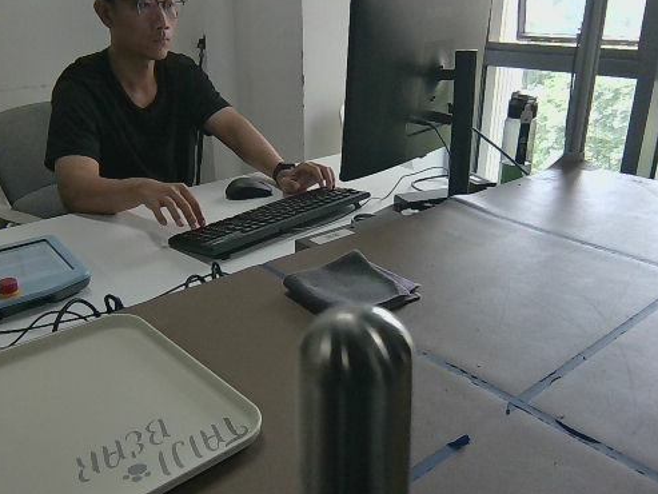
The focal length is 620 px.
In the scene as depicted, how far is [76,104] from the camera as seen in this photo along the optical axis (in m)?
1.416

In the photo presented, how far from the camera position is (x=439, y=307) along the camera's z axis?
2.390 feet

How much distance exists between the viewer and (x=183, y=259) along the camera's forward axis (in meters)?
1.112

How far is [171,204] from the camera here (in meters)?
1.248

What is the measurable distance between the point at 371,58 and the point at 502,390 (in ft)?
2.146

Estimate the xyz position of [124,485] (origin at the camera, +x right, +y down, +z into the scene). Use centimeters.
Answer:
(-15.2, 17.8, 45.3)

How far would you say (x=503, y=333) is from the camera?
2.208 feet

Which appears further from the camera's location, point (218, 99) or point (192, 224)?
point (218, 99)

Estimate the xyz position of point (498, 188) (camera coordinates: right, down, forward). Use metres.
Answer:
(0.314, -0.107, 1.168)

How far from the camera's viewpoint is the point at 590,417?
538mm

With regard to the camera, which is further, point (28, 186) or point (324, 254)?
point (28, 186)

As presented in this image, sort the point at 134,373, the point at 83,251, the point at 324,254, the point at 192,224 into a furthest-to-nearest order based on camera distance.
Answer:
the point at 192,224 → the point at 83,251 → the point at 324,254 → the point at 134,373

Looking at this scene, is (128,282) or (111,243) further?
(111,243)

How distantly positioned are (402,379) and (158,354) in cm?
54.7

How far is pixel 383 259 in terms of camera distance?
2.817 feet

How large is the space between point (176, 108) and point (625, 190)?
107.7cm

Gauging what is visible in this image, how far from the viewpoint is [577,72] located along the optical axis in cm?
124.8

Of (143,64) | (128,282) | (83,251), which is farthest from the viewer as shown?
(143,64)

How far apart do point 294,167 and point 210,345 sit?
0.883 metres

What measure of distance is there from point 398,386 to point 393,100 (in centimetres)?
106.3

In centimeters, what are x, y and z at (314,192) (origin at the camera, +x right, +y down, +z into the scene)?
(-3.4, -12.2, 140.7)

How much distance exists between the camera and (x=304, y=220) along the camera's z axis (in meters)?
1.261

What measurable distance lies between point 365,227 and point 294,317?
0.385m
